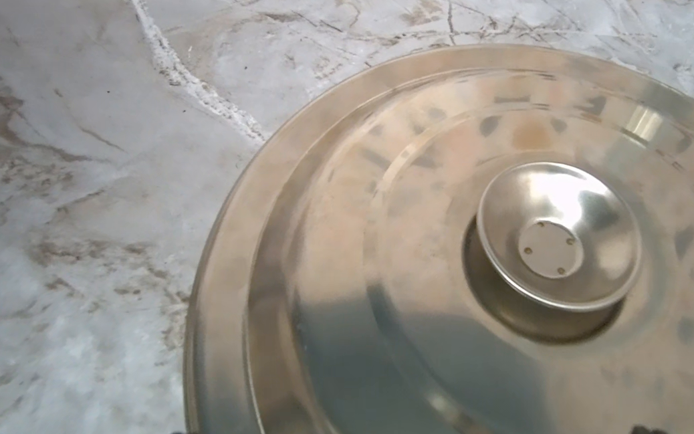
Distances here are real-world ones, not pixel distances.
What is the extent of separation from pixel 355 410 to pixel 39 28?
10.47 inches

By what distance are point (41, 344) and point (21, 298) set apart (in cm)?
2.1

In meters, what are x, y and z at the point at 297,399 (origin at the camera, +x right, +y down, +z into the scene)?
(-0.014, 0.055, 0.152)

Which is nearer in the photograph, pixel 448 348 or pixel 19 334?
pixel 448 348

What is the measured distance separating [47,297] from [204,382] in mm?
71

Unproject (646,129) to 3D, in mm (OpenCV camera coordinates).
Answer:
(151, -41, 203)

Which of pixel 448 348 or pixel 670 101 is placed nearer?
pixel 448 348

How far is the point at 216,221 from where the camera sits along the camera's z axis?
196 mm

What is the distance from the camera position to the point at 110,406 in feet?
0.529

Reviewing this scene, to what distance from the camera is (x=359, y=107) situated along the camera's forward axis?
22.2 centimetres

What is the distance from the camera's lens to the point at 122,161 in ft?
0.718

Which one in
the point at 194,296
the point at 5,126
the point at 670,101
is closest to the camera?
the point at 194,296

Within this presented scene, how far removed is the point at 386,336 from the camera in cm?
16.1

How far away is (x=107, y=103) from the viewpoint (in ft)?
0.789

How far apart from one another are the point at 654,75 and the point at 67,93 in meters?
0.308

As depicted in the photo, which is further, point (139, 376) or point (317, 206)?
point (317, 206)

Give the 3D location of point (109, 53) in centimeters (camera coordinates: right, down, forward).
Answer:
(-12.3, -8.2, 26.2)

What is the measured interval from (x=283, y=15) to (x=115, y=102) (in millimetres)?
101

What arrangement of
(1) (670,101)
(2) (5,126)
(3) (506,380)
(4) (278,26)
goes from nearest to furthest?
(3) (506,380)
(1) (670,101)
(2) (5,126)
(4) (278,26)

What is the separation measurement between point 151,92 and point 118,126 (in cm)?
2.3

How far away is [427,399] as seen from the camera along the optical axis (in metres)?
0.149

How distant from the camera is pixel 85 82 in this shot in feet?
0.820

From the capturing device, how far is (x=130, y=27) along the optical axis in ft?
0.900
